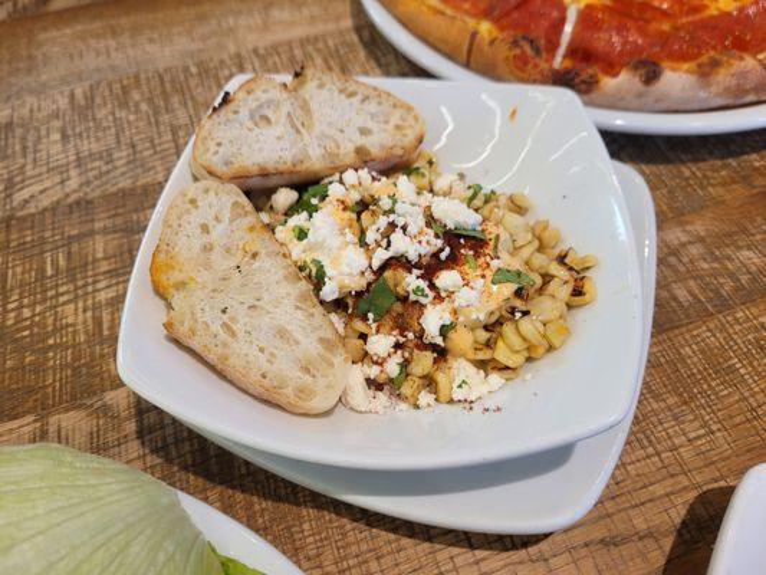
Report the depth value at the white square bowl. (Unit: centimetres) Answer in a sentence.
From the look of it, the white square bowl is 35.2 centimetres from the camera.
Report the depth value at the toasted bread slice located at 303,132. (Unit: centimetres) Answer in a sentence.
From the look of it, the toasted bread slice located at 303,132 is 42.7 centimetres from the camera.
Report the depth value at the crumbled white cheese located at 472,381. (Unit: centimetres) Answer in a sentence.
From the look of it, the crumbled white cheese located at 472,381 is 37.0 centimetres from the camera.
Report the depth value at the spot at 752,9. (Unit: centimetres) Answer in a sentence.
From the look of it, the spot at 752,9 is 51.7 centimetres from the camera.
